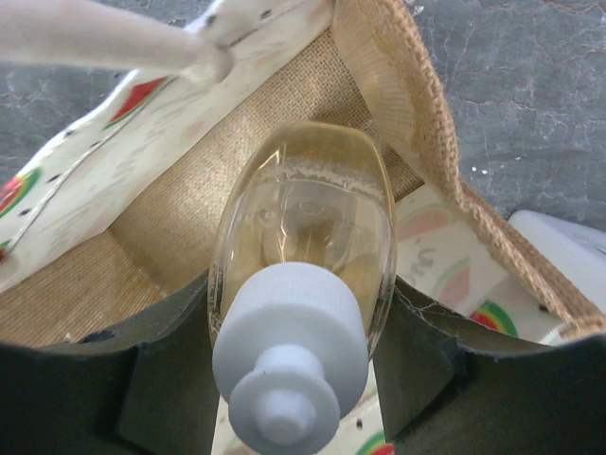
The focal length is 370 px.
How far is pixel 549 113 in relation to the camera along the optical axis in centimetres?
23.0

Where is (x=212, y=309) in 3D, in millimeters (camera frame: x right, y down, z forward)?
(-27, 24, 110)

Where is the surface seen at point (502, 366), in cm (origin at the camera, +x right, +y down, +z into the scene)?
(2.6, 1.8, 4.7)

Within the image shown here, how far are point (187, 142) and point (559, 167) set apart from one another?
24.1 cm

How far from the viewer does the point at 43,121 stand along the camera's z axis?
0.24 m

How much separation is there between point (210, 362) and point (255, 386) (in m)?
0.04

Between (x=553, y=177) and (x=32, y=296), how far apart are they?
1.038 ft

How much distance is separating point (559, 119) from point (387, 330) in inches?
8.18

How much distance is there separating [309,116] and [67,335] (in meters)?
0.18

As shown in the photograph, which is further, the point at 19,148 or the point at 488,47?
the point at 19,148

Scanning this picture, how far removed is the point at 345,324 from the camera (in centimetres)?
8.1

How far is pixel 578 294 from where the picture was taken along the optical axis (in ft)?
0.36

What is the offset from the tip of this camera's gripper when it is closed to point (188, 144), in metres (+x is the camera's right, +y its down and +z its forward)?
(-0.069, -0.069, 0.079)

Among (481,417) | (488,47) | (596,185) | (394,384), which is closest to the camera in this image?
(481,417)

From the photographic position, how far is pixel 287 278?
88 mm

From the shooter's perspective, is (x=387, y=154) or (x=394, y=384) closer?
(x=394, y=384)

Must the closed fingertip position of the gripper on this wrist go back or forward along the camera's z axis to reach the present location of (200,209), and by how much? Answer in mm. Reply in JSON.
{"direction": "forward", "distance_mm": 109}

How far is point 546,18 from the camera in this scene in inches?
8.26

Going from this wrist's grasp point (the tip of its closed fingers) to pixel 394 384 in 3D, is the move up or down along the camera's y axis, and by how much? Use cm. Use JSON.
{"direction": "down", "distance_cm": 2.6}

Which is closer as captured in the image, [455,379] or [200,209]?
[455,379]

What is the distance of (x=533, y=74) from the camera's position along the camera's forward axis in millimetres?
221

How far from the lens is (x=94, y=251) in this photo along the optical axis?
0.779 ft

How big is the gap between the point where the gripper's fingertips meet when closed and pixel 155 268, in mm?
167

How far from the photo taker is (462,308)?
0.469 feet

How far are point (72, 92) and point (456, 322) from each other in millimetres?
261

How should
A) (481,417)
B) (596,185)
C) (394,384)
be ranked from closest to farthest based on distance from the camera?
(481,417) → (394,384) → (596,185)

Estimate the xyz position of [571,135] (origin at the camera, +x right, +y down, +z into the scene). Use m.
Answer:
(0.172, -0.060, 0.234)
